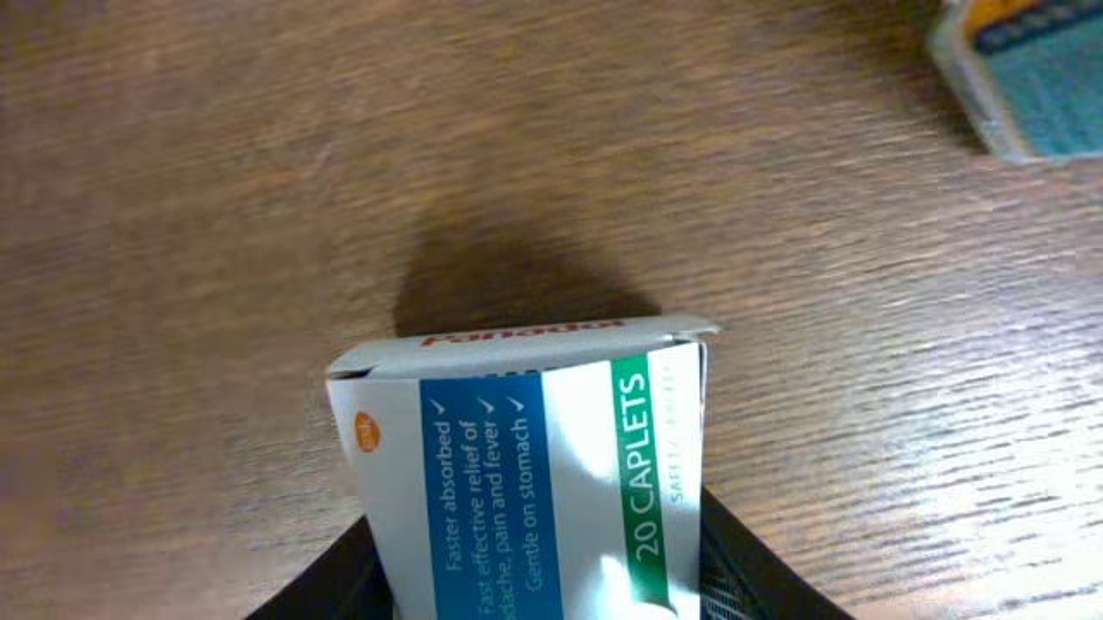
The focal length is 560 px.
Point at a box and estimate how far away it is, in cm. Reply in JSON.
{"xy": [516, 450], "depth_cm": 6.5}
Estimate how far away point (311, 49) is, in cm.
8.9
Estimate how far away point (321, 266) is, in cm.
9.4
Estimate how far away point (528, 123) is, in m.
0.089
